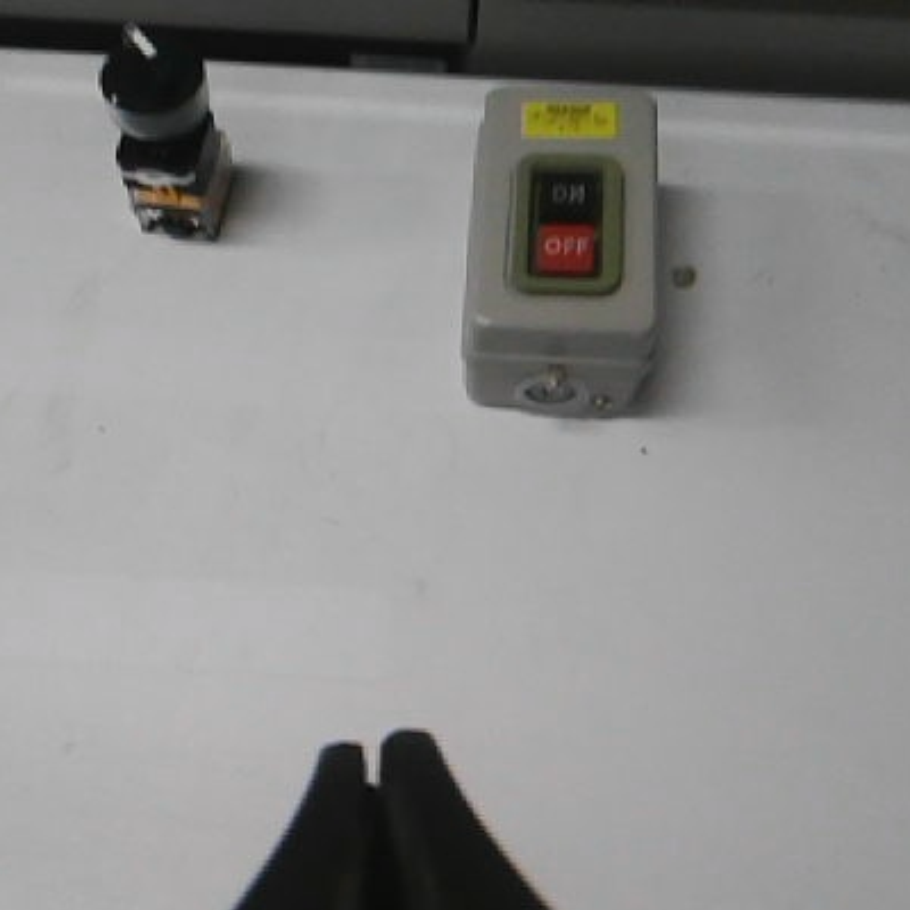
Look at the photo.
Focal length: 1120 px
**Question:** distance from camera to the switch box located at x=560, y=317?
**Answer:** roughly 13.1 inches

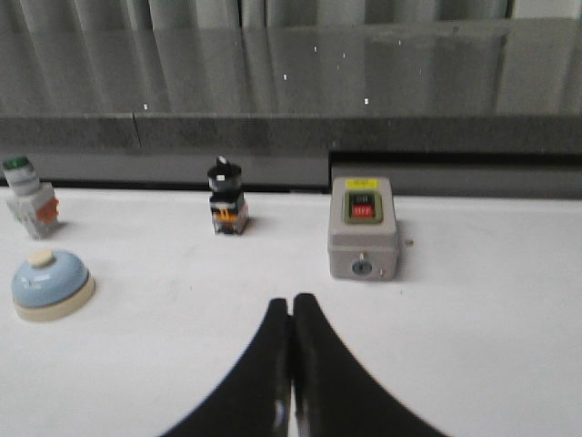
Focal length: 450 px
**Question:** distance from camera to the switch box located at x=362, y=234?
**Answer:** roughly 14.5 inches

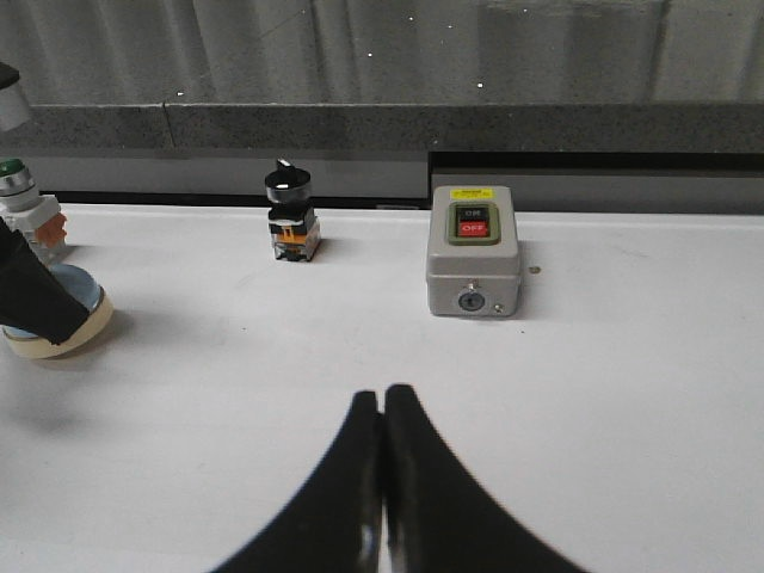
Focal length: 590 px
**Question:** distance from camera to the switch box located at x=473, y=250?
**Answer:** roughly 14.4 inches

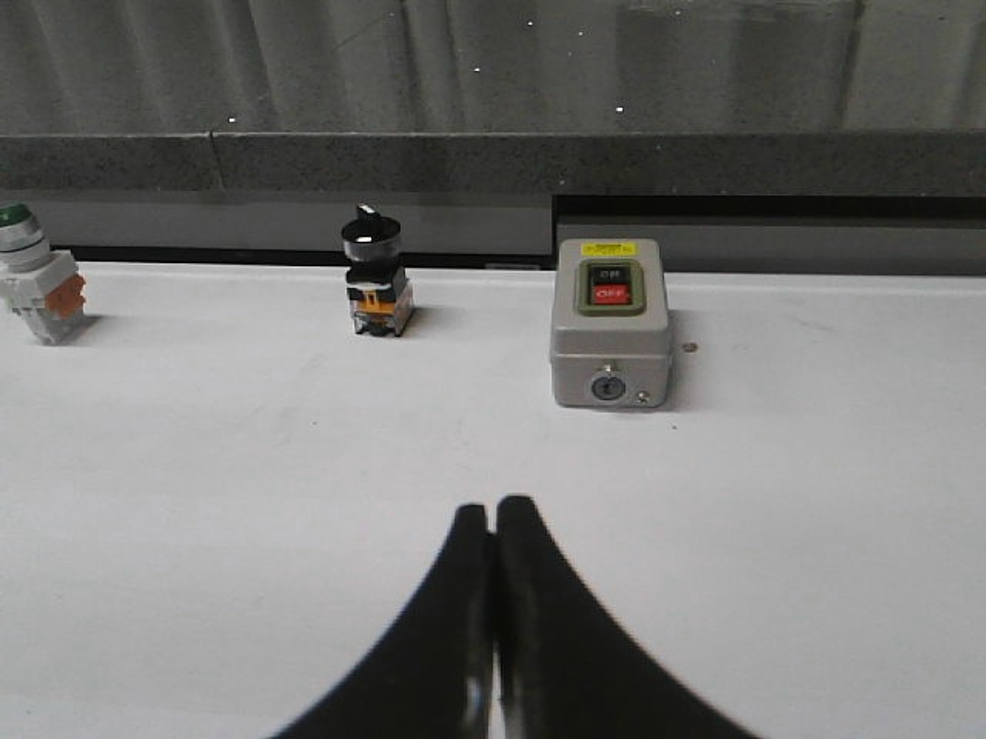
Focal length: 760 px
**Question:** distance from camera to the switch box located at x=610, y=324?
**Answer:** roughly 14.3 inches

